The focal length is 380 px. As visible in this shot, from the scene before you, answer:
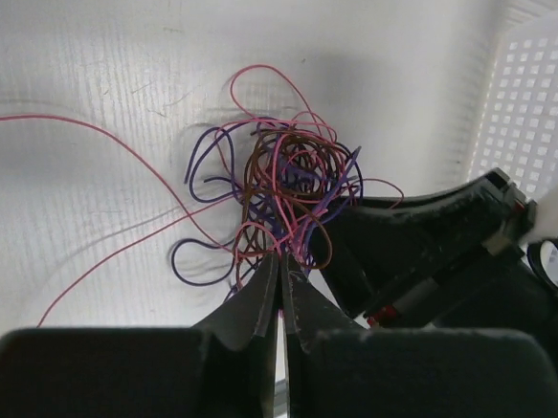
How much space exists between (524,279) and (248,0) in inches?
7.96

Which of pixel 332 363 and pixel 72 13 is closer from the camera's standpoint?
pixel 332 363

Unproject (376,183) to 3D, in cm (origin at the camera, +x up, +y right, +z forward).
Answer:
(2.1, 7.9, 31.3)

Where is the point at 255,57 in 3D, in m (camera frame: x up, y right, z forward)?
(0.090, -0.015, 0.226)

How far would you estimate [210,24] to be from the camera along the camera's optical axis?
20.7 cm

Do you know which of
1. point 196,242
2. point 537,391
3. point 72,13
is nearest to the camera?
point 537,391

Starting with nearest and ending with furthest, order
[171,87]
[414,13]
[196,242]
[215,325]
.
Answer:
[215,325]
[171,87]
[196,242]
[414,13]

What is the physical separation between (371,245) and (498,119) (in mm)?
244

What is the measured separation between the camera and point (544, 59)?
311 millimetres

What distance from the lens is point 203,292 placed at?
25.2 centimetres

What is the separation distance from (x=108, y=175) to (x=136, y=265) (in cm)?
5.6

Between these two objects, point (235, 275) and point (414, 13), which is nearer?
point (235, 275)

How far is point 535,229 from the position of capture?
0.538ft

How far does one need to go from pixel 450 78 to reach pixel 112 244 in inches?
11.94

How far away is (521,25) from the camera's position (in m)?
0.338

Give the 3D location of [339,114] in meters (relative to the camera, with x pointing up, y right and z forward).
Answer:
(0.068, 0.042, 0.272)

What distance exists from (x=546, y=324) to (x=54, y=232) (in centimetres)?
24.0

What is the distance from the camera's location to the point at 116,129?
19.5 centimetres

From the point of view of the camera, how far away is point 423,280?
177 millimetres

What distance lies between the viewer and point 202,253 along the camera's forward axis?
24.2 cm

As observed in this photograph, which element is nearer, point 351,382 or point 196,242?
point 351,382

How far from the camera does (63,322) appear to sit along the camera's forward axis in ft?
0.682
